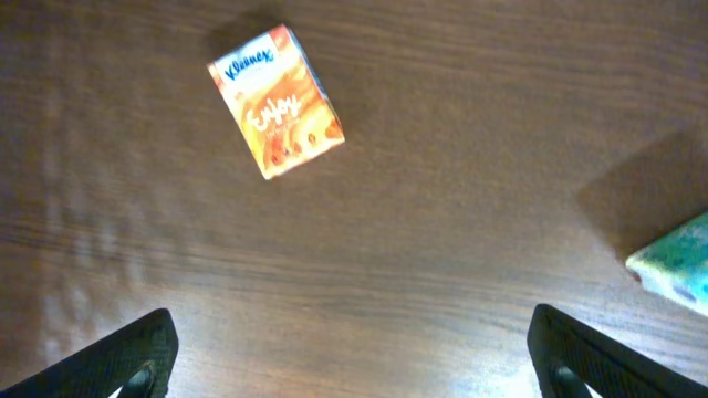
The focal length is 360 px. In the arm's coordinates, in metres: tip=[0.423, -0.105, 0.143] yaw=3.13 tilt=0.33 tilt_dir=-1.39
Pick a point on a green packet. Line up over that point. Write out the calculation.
Green packet: at (669, 264)
Going straight down, the gripper lands at: (368, 221)
Error right in the picture: about 0.173 m
Error up in the picture: about -0.016 m
Picture right, in the arm's axes = (cos(yaw), sin(yaw)) = (cos(3.13), sin(3.13)) = (-1.000, 0.012)
Picture up, in the arm's axes = (-sin(yaw), cos(yaw)) = (-0.012, -1.000)
Move = error right * picture right + error up * picture up = 0.173 * (-1.000, 0.012) + (-0.016) * (-0.012, -1.000) = (-0.173, 0.018) m
New position = tip + move = (0.423, -0.105) + (-0.173, 0.018) = (0.250, -0.087) m
Length of the move = sqrt((-0.173)^2 + 0.018^2) = 0.174 m
Already lined up (within 0.02 m)? 0.174 >= 0.02, so no
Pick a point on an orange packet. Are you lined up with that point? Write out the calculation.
Orange packet: at (263, 76)
Going straight down, the gripper lands at: (368, 221)
Error right in the picture: about -0.060 m
Error up in the picture: about 0.088 m
Picture right, in the arm's axes = (cos(yaw), sin(yaw)) = (cos(3.13), sin(3.13)) = (-1.000, 0.012)
Picture up, in the arm's axes = (-sin(yaw), cos(yaw)) = (-0.012, -1.000)
Move = error right * picture right + error up * picture up = -0.060 * (-1.000, 0.012) + 0.088 * (-0.012, -1.000) = (0.059, -0.089) m
New position = tip + move = (0.423, -0.105) + (0.059, -0.089) = (0.482, -0.194) m
Length of the move = sqrt(0.059^2 + (-0.089)^2) = 0.107 m
Lined up (within 0.02 m)? 0.107 >= 0.02, so no
